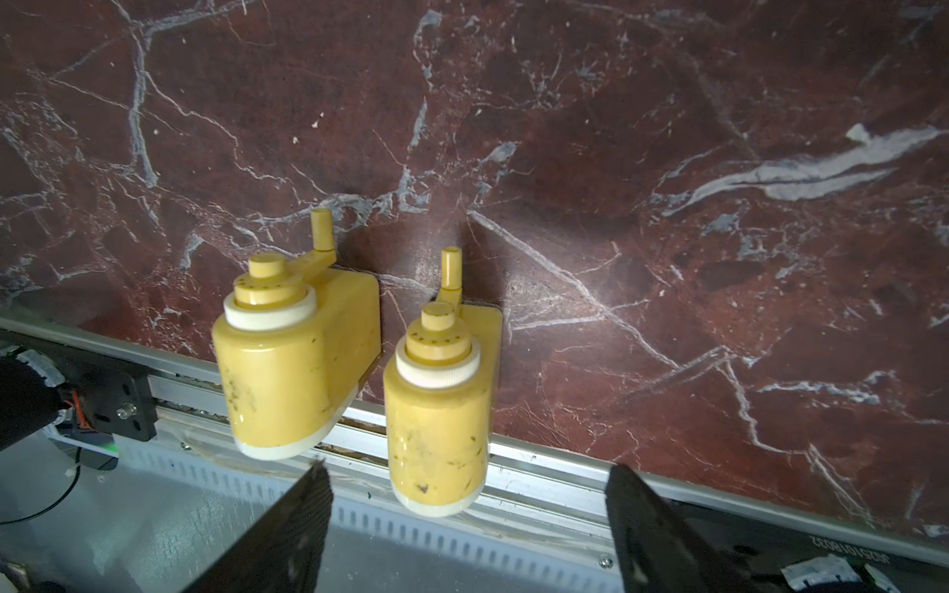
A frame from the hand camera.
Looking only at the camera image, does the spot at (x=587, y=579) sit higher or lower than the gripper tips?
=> lower
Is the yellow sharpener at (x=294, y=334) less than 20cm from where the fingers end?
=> yes
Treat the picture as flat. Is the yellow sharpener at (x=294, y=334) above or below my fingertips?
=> above
